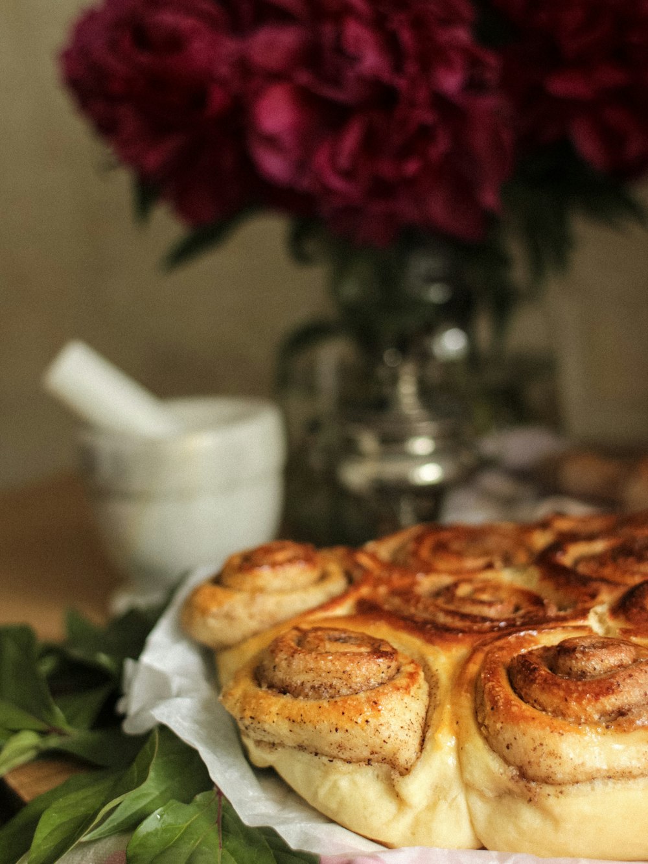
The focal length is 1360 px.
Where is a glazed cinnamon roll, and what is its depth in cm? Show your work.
Location: (358, 728)
Edge pixels: (268, 645), (477, 842)
Size in pixels = √((477 − 268)² + (842 − 645)²) = 287 px
Actual size ≈ 9.3 cm
Depth = focal length × actual size ÷ size in pixels = 1360 × 9.3 ÷ 287 = 44.1 cm
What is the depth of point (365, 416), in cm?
75.3
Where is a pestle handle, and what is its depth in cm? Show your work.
Location: (106, 393)
Edge pixels: (53, 362), (175, 433)
Size in pixels = √((175 − 53)² + (433 − 362)²) = 141 px
Actual size ≈ 7.5 cm
Depth = focal length × actual size ÷ size in pixels = 1360 × 7.5 ÷ 141 = 72.3 cm
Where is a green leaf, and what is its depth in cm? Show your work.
Location: (155, 782)
Edge pixels: (89, 839), (192, 747)
Size in pixels = √((192 − 89)² + (839 − 747)²) = 138 px
Actual size ≈ 4.8 cm
Depth = focal length × actual size ÷ size in pixels = 1360 × 4.8 ÷ 138 = 47.3 cm
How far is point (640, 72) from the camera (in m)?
0.665
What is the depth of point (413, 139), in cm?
66.0
